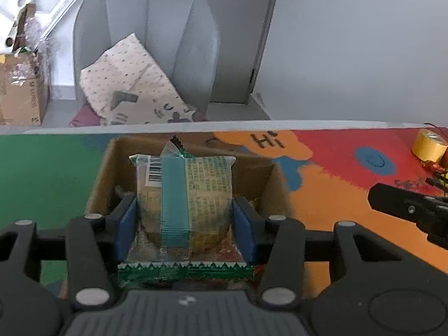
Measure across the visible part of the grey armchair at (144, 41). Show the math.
Real size ≈ 46.5 cm
Endpoints: (72, 35), (219, 49)
Size in pixels = √((219 - 72)² + (49 - 35)²) = 148 px
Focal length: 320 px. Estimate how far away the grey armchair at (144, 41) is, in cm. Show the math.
Depth = focal length · real size / size in pixels = 320 · 46.5 / 148 = 100.5 cm
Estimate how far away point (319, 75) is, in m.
1.531
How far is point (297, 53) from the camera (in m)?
1.711
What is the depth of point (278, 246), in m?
0.084
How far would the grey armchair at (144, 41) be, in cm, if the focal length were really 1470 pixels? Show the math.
Depth = focal length · real size / size in pixels = 1470 · 46.5 / 148 = 461.9 cm
